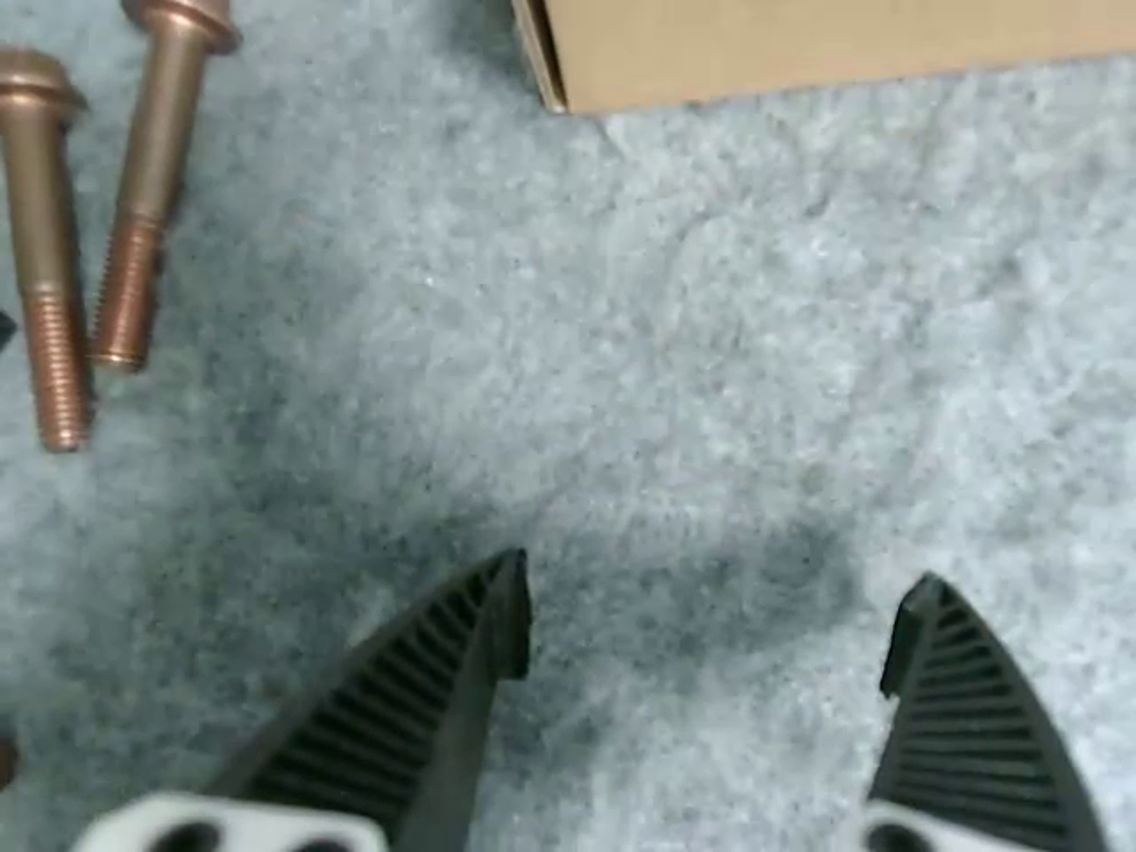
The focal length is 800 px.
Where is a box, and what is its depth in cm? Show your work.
Pixel: (600, 54)
Endpoints: (529, 56), (1071, 56)
Apparent size = 1071 - 529 = 542 px
Actual size: about 9.5 cm
Depth = focal length * actual size / apparent size = 800 * 9.5 / 542 = 14.0 cm
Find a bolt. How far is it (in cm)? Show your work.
Pixel: (41, 102)
Endpoints: (41, 53), (48, 447)
Apparent size = sqrt((48 - 41)^2 + (447 - 53)^2) = 394 px
Actual size: about 7.3 cm
Depth = focal length * actual size / apparent size = 800 * 7.3 / 394 = 14.8 cm
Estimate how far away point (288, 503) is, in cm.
14.3
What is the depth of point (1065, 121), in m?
0.14
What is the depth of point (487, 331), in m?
0.14
